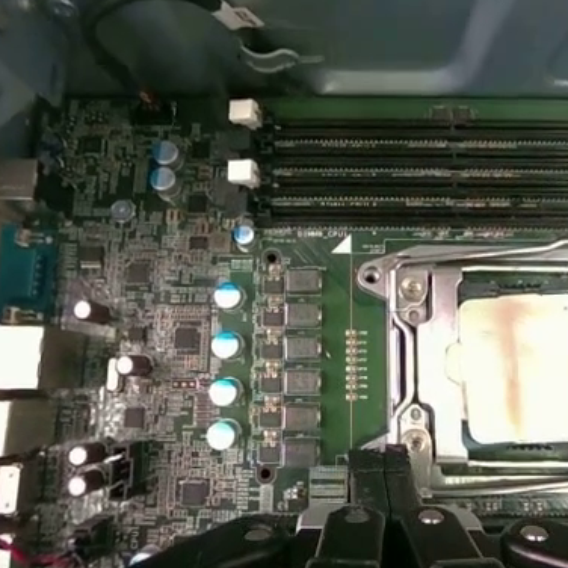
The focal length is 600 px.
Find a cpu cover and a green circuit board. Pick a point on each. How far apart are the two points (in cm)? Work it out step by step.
Cpu cover: pixel (432, 342), depth ≈ 18.2 cm
Green circuit board: pixel (321, 372), depth ≈ 18.4 cm
Difference across the image ≈ 3.5 cm
Depth difference = 18.4 - 18.2 = 0.2 cm
Total distance = √(difference across the image² + depth difference²) = √(3.5² + 0.2²) = 3.5 cm
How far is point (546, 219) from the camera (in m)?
0.196
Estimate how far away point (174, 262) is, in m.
0.193
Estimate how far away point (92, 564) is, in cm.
17.0
